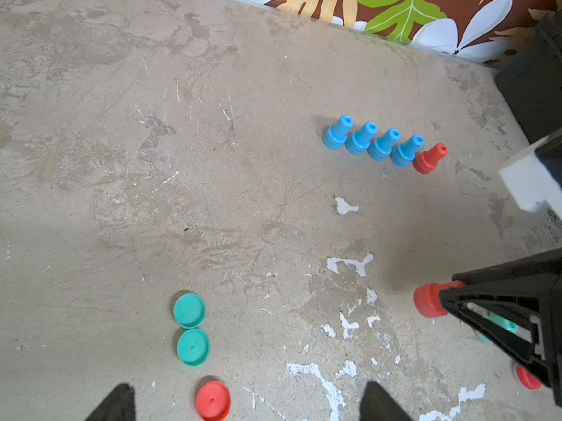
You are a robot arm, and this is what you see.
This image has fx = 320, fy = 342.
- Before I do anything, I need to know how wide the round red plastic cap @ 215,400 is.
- About 2.8 centimeters.
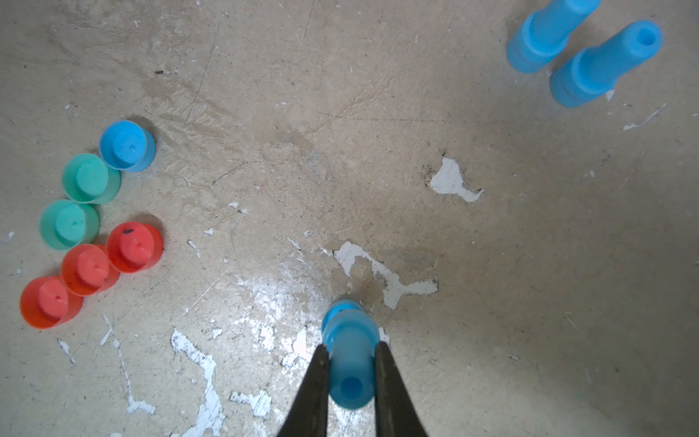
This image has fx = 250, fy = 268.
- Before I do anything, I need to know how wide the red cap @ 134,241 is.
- About 3.0 centimeters.
